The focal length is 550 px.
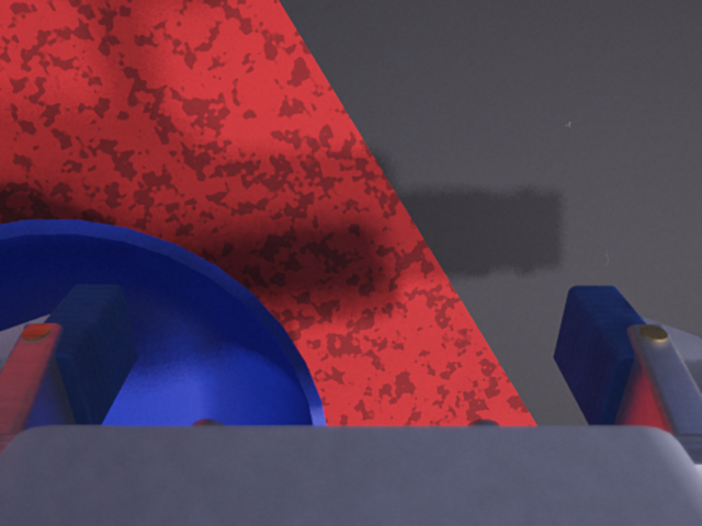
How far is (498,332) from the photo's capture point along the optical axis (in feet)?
0.539

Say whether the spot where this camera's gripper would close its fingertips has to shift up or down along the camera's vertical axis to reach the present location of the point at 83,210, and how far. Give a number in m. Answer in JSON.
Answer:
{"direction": "up", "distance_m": 0.027}

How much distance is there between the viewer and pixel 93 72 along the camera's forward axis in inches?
5.46

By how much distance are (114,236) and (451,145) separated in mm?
90

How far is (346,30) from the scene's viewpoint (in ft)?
0.470

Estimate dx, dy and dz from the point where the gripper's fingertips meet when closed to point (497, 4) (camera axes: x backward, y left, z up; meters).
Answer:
(-0.028, -0.040, 0.082)

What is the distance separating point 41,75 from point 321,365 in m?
0.106

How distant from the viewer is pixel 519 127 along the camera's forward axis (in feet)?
0.501

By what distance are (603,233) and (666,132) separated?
33 mm

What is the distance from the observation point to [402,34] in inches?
5.70

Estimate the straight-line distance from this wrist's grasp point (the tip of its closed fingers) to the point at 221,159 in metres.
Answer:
0.060

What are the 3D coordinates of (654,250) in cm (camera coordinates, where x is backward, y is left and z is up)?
(-16.4, -9.1, 0.4)

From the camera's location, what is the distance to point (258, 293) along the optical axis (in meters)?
0.154

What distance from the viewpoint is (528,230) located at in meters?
0.159

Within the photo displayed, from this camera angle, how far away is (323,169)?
0.489 ft

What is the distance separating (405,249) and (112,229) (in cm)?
7.7

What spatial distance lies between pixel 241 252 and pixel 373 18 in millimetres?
72

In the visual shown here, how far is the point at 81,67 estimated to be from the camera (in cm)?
13.8

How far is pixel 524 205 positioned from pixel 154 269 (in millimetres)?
103

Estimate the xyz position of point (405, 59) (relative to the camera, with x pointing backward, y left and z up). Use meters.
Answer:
(-0.146, -0.014, 0.054)

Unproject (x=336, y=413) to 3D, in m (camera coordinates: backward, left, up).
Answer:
(-0.164, 0.004, -0.045)

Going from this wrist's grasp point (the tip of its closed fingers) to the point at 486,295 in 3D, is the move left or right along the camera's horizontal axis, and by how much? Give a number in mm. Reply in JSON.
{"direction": "right", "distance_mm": 41}
